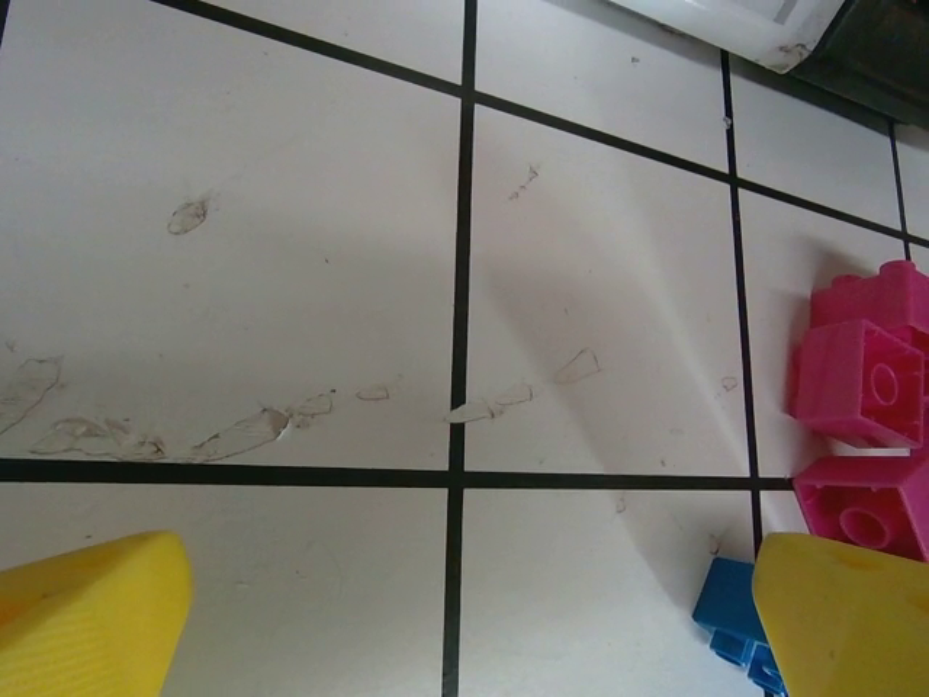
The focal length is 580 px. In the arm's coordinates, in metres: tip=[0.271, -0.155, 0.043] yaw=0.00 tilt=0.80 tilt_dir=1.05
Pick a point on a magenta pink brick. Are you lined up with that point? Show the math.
Magenta pink brick: pixel (865, 501)
Spot straight below the gripper: (395, 539)
Error right in the picture: about 0.136 m
Error up in the picture: about 0.005 m
Picture right, in the arm's axes = (cos(yaw), sin(yaw)) = (cos(0.00), sin(0.00)) = (1.000, 0.000)
Picture up, in the arm's axes = (-sin(yaw), cos(yaw)) = (0.000, 1.000)
Move = error right * picture right + error up * picture up = 0.136 * (1.000, 0.000) + 0.005 * (0.000, 1.000) = (0.136, 0.005) m
New position = tip + move = (0.271, -0.155) + (0.136, 0.005) = (0.407, -0.150) m
Distance to move = sqrt(0.136^2 + 0.005^2) = 0.136 m
Lined up (within 0.02 m)? 0.136 >= 0.02, so no
